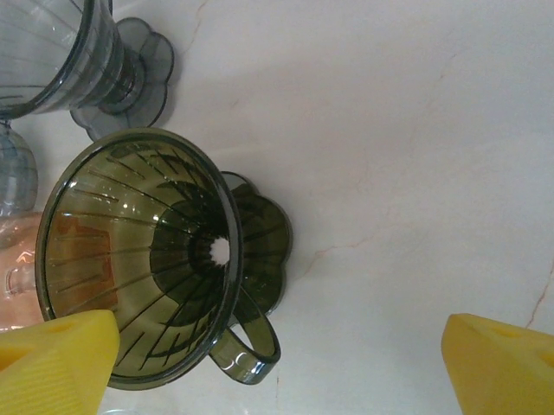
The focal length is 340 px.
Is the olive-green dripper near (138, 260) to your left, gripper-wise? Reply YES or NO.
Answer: YES.
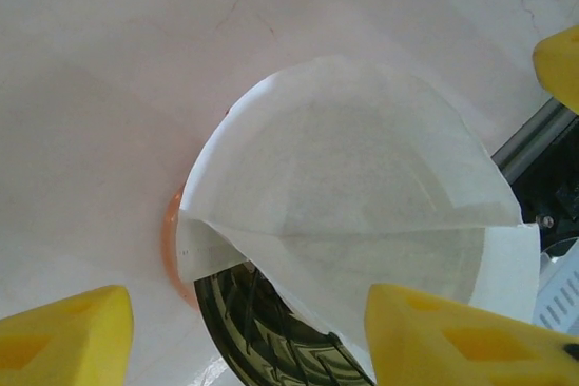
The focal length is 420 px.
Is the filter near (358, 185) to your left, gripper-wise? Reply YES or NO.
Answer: NO.
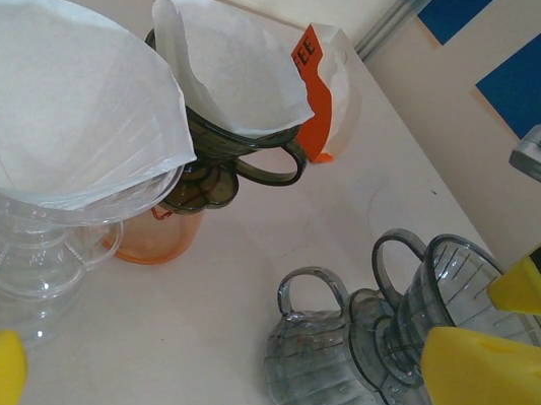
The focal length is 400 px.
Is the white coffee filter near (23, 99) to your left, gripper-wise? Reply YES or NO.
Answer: YES.
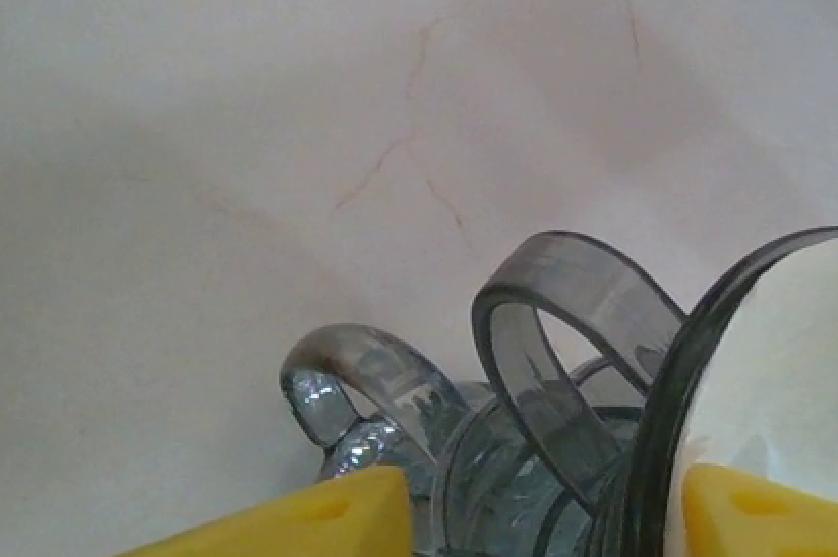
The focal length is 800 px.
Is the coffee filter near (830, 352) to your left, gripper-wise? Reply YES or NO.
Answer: NO.
